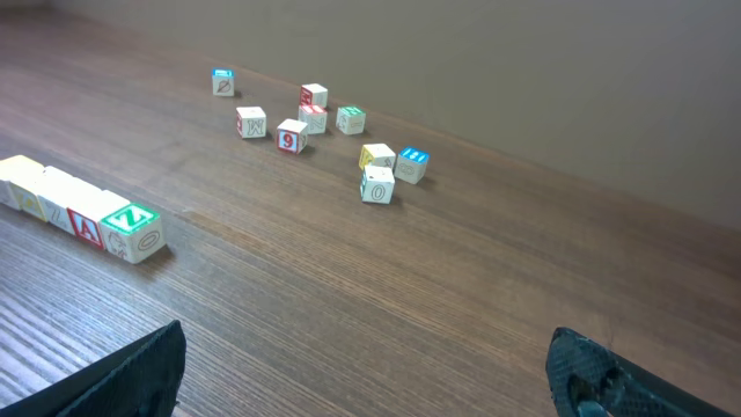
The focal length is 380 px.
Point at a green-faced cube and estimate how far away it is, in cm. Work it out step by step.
Position in the image: (132, 226)
Edge pixels: (107, 247), (160, 218)
Size in the image = sqrt((160 - 107)^2 + (247 - 218)^2) = 60 px
Actual size: about 4.4 cm
Distance from the camera = focal length * actual size / size in the image = 380 * 4.4 / 60 = 27.9 cm
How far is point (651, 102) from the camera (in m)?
0.49
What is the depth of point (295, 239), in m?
0.34
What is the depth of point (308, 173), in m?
0.43
